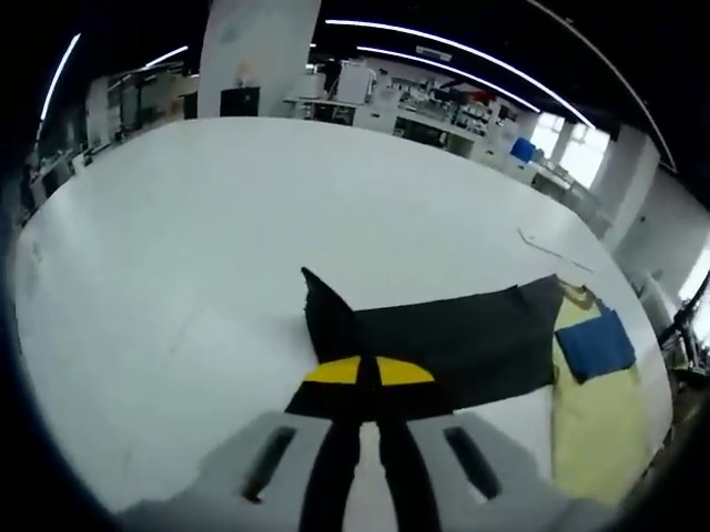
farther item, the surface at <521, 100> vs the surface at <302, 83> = The surface at <521, 100>.
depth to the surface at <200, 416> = 11.0 centimetres.
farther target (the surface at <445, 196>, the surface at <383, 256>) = The surface at <445, 196>.
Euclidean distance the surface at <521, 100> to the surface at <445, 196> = 712.7 centimetres.
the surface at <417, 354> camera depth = 18.9 centimetres.
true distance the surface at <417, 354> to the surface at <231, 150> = 61.6 centimetres.
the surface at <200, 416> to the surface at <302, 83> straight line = 255.3 centimetres.
